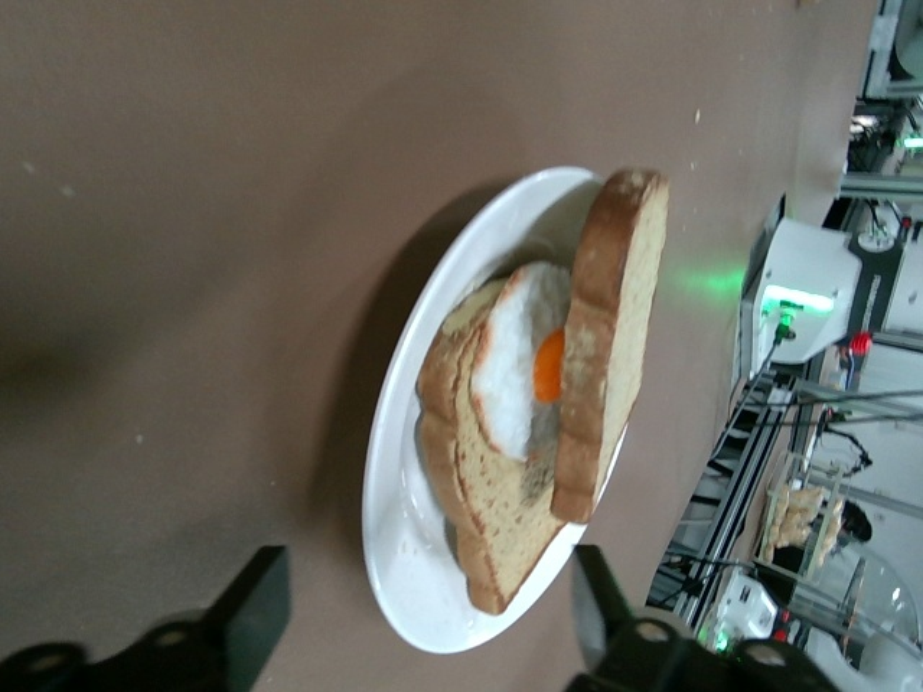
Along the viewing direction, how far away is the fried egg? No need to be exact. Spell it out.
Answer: two hundred forty-seven millimetres
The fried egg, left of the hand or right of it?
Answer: right
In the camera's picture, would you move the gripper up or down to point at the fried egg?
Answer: up
